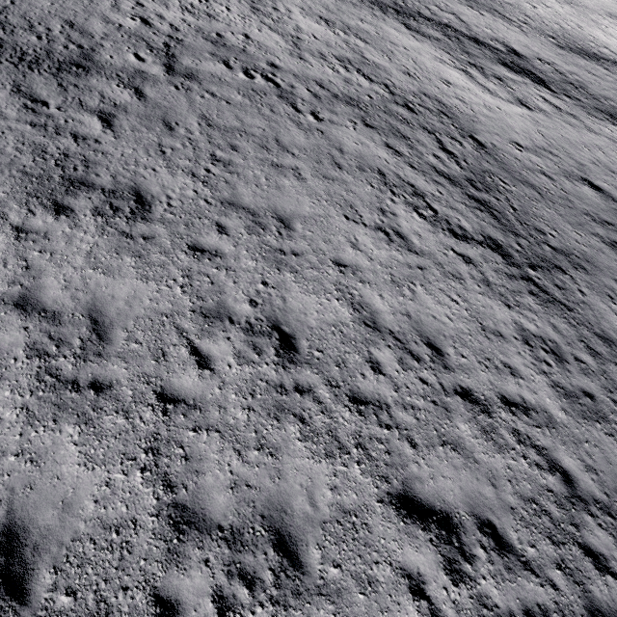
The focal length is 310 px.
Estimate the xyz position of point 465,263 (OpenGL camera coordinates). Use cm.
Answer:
(540, 154, -1062)

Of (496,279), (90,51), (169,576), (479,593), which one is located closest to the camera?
(169,576)

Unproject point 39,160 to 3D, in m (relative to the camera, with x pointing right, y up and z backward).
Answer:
(-7.80, 4.28, -8.93)

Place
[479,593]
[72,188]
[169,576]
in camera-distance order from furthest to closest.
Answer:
[72,188] → [479,593] → [169,576]

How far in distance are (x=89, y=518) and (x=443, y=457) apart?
6845mm

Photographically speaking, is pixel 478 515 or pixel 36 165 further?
pixel 36 165

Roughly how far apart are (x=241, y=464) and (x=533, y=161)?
1967 cm

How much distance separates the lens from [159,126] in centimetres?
1093

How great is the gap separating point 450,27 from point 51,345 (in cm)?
3661

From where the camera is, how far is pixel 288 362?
7.30 metres

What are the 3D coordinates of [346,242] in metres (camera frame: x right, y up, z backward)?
(1.22, 2.12, -9.91)

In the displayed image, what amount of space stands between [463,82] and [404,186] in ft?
45.9

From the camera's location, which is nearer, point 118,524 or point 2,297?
point 118,524

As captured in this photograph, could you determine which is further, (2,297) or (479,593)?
(2,297)

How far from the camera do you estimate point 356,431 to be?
22.1 ft

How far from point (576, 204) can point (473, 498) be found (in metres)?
15.2

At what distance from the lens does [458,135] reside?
51.8ft

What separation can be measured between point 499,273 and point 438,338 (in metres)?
4.24

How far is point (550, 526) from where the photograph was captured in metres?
6.51

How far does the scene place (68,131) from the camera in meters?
9.82

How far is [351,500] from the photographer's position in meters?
6.00

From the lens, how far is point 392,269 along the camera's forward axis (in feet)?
31.9

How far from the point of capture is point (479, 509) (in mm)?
6406
